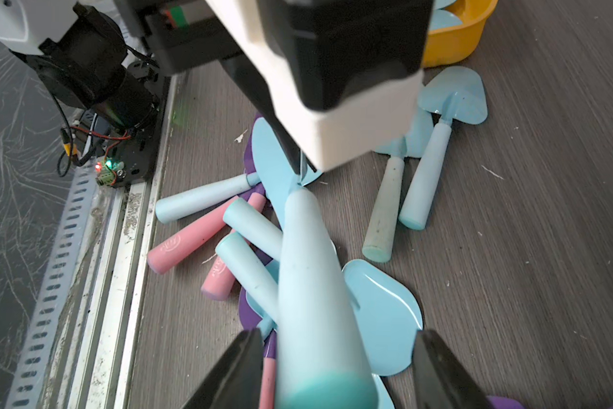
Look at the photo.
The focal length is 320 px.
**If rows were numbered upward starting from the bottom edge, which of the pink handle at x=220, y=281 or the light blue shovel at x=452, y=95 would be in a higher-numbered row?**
The light blue shovel.

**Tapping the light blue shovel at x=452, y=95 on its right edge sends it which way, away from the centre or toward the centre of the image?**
Toward the centre.

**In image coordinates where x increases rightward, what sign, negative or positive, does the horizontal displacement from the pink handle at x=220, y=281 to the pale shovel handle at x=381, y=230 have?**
Positive.

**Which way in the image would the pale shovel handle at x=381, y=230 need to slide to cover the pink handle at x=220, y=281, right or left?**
Left.

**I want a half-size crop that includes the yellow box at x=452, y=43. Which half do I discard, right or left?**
Left.

